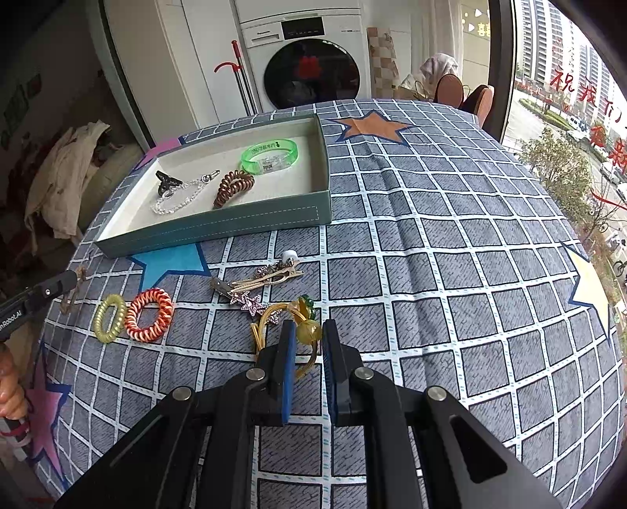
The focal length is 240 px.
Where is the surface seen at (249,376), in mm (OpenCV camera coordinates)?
(-19, 37, 73)

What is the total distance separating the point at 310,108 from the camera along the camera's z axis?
0.420 m

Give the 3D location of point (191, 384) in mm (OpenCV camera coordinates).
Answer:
(-81, 82, 140)

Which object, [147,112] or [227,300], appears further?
[147,112]

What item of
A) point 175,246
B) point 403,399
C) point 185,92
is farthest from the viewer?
point 185,92

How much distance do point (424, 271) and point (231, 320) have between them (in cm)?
14.7

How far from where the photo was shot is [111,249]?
0.737 ft

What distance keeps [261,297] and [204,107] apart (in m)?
1.235

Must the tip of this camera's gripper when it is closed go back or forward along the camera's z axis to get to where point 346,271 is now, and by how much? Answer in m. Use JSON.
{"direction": "forward", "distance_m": 0.048}

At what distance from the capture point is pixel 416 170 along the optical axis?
0.245 m

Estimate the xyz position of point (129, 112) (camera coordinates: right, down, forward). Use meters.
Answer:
(-0.857, -0.747, 0.738)

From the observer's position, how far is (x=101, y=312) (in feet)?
0.610

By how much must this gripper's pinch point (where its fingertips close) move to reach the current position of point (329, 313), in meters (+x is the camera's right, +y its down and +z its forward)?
(0.014, -0.005, 0.032)

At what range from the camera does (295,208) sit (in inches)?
7.58

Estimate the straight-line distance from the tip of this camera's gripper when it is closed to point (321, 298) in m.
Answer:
0.043

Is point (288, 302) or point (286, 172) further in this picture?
point (286, 172)

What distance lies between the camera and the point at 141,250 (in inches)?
8.94

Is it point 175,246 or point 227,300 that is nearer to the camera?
point 227,300

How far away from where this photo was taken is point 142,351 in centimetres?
15.9

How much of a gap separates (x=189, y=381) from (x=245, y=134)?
1.116 ft

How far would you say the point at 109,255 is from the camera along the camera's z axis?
23.4 centimetres

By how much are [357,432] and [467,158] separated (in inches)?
13.17

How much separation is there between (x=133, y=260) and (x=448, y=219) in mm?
339

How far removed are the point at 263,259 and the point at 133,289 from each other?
0.482 feet

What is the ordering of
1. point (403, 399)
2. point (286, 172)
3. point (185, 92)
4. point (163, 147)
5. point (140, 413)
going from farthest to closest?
point (185, 92)
point (163, 147)
point (286, 172)
point (140, 413)
point (403, 399)

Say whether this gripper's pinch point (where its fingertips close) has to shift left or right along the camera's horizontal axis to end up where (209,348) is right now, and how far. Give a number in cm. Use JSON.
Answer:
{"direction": "left", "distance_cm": 7.1}

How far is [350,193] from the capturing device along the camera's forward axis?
0.759 feet
